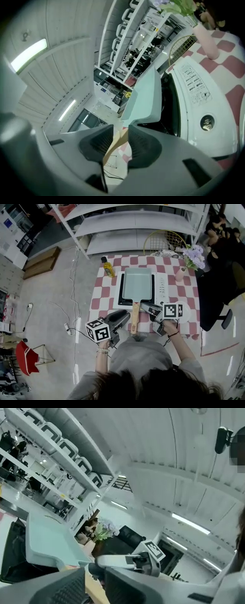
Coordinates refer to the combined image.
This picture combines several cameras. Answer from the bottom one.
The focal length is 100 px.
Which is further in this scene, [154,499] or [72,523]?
[154,499]

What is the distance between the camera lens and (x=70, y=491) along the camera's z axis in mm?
4147

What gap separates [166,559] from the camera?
5.241 meters

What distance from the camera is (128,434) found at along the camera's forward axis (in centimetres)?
200.2

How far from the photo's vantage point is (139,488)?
3574mm

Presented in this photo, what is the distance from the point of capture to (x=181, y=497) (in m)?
2.671

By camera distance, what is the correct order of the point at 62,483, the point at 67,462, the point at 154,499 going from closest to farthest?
the point at 67,462
the point at 154,499
the point at 62,483

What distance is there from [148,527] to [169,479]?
2.901 metres

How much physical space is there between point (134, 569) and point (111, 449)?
2772 millimetres

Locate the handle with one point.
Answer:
(99,598)

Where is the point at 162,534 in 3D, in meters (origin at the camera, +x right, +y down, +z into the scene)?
(2.371, 1.530, 5.430)

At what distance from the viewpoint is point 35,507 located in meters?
0.942

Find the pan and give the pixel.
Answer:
(48, 539)

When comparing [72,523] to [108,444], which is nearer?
[72,523]

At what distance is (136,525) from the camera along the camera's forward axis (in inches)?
193.63

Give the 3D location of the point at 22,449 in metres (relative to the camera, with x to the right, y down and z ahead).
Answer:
(-2.384, -1.644, 1.506)

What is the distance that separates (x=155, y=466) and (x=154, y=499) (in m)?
1.598

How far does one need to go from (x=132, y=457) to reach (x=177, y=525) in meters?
3.213

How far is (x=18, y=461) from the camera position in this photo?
1.946 feet
